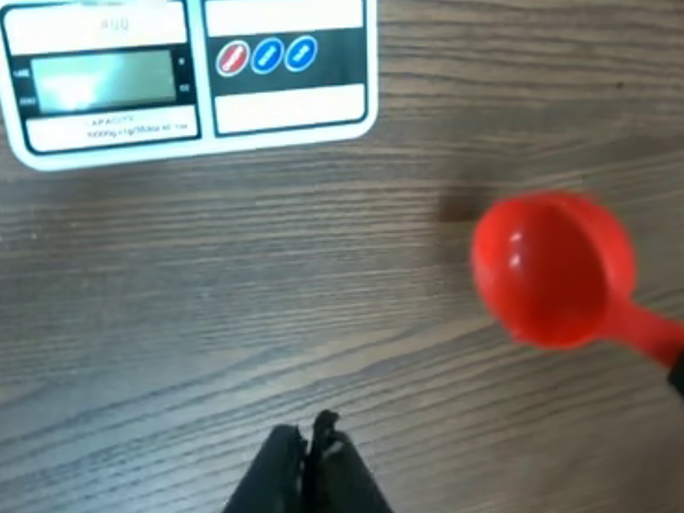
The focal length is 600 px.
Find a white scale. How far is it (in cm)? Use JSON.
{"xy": [180, 49], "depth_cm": 23.7}
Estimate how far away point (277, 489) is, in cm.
7.1
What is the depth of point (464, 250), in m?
0.312
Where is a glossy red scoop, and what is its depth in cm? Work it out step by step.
Position in the image: (551, 249)
Edge pixels: (539, 346), (633, 258)
Size in pixels = √((633 − 539)² + (346 − 258)²) = 129 px
Real size ≈ 4.9 cm
Depth = focal length × real size ÷ size in pixels = 600 × 4.9 ÷ 129 = 22.8 cm
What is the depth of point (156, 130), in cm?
24.5
